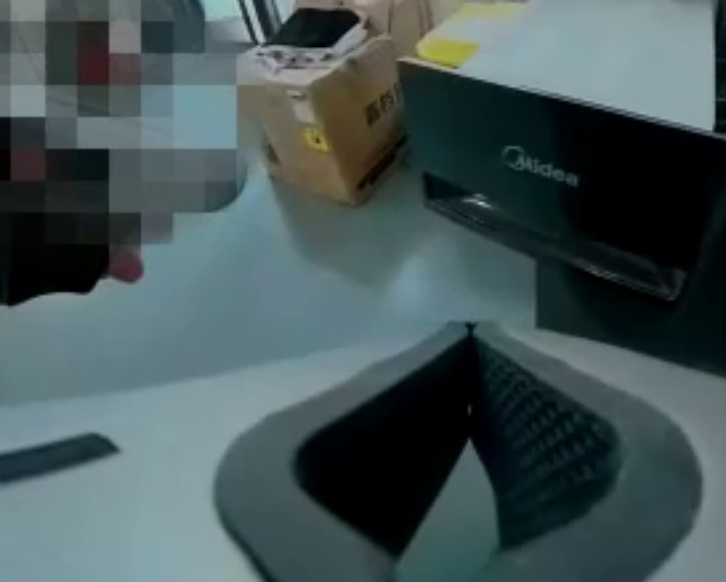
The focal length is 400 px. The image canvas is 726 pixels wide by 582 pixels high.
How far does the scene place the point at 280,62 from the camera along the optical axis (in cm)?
109.7

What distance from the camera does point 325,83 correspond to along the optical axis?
3.276 feet

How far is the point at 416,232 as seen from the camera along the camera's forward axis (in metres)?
1.210

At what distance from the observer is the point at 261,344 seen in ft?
3.907

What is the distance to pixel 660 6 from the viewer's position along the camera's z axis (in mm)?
215

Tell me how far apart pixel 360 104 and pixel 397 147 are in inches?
10.17

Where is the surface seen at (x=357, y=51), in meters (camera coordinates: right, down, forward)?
(-0.046, -0.670, 1.027)

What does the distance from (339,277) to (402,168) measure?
450 mm

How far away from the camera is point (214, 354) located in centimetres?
121.9

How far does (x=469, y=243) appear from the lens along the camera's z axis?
1.134 m

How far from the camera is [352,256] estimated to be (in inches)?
48.87

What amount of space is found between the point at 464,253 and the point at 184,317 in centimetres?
87.3

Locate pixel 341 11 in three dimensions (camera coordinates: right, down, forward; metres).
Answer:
(-0.118, -0.885, 1.117)

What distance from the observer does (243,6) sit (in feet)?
6.475

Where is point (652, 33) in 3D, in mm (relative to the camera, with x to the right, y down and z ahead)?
(211, -178, 199)

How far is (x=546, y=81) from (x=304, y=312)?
1.057 meters
